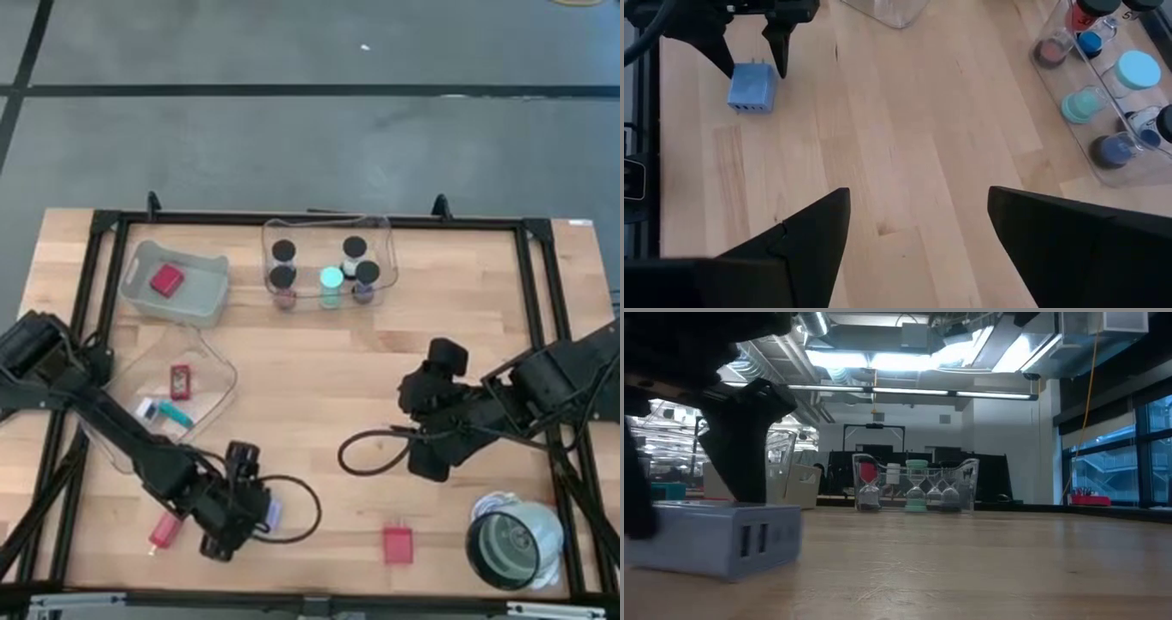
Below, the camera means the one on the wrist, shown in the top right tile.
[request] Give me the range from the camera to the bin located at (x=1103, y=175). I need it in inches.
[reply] Approx. 14 in.
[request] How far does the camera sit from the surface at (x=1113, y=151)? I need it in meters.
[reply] Approx. 0.34 m.
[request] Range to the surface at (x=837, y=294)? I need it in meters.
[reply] Approx. 0.30 m.
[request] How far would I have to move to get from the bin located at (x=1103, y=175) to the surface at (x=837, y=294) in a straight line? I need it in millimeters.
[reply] Approx. 361 mm.
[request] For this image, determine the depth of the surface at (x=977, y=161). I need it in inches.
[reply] Approx. 14 in.
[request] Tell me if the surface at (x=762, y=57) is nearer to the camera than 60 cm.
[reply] Yes.
